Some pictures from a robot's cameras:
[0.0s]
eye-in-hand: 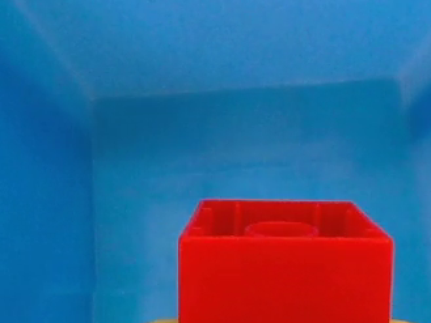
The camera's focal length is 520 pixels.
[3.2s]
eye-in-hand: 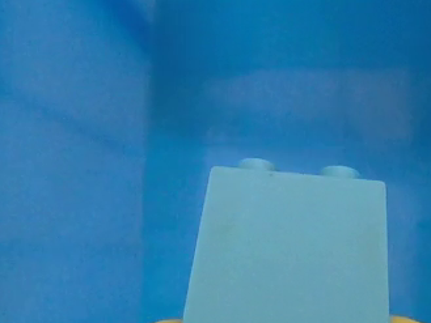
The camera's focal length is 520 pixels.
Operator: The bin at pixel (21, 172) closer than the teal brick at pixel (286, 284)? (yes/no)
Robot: No
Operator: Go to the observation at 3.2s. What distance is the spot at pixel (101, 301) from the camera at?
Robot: Looks like 181 millimetres.
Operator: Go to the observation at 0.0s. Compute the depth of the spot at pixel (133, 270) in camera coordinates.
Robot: 194 millimetres from the camera.
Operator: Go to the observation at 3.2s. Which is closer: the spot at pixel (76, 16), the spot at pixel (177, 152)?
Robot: Going with the spot at pixel (76, 16).
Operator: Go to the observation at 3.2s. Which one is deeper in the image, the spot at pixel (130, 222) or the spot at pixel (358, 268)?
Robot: The more distant is the spot at pixel (130, 222).
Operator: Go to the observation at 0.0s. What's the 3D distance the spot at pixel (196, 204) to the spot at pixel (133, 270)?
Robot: Best guess: 33 millimetres.
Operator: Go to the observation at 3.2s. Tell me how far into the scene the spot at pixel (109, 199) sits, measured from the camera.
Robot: Looks like 192 millimetres.
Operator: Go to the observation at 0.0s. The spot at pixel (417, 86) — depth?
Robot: 185 millimetres, roughly.
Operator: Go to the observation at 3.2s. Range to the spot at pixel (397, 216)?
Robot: It's 195 millimetres away.
